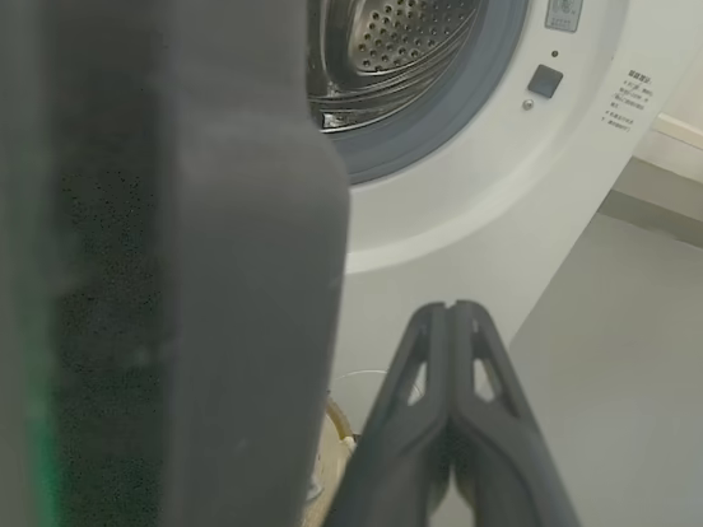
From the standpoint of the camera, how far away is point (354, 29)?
1.477 ft

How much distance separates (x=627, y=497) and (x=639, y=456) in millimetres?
86

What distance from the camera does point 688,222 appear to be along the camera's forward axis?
1.472 metres

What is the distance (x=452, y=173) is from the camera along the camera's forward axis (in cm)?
49.1

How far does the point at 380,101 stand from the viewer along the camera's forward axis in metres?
0.480

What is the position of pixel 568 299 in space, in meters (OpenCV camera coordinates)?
(0.394, 0.070, 1.117)

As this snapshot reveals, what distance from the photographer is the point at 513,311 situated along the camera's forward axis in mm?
561

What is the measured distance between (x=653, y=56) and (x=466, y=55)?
0.135 metres

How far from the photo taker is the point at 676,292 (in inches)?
50.43

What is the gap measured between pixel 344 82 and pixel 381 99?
0.100 ft

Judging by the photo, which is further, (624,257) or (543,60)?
(624,257)

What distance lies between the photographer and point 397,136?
0.481 meters

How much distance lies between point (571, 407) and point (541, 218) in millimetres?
497

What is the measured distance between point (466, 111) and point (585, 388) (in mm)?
630

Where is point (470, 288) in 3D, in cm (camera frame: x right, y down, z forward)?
(10.3, 2.3, 54.2)

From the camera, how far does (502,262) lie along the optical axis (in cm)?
52.8

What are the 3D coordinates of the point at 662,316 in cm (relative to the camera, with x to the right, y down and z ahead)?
(61.4, 11.1, 118.4)

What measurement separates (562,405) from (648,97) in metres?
0.571

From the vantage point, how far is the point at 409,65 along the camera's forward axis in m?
0.457
